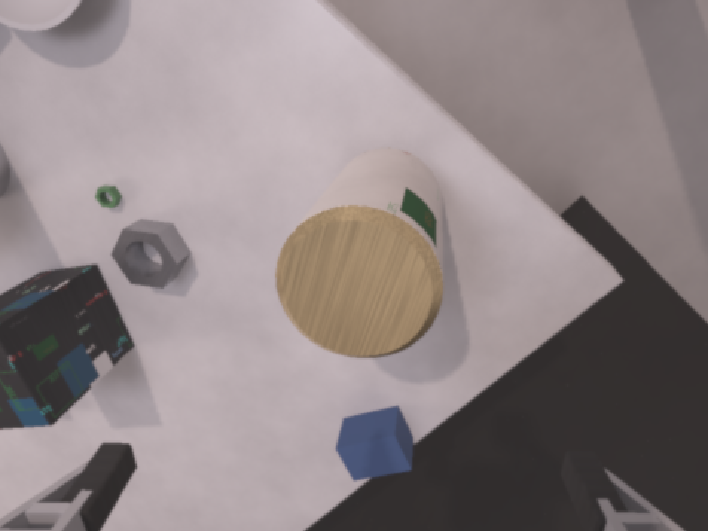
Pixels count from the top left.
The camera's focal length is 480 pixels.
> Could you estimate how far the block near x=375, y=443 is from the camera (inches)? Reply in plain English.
Somewhere near 13.3 inches.
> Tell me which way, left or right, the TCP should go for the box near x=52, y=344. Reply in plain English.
Confirmed: left.
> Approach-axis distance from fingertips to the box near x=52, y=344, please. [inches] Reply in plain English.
6.8 inches more.
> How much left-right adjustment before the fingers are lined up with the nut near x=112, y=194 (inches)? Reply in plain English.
6.4 inches left, approximately.
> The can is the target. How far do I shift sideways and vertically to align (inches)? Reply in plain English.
0.1 inches right and 0.3 inches up in the gripper's frame.
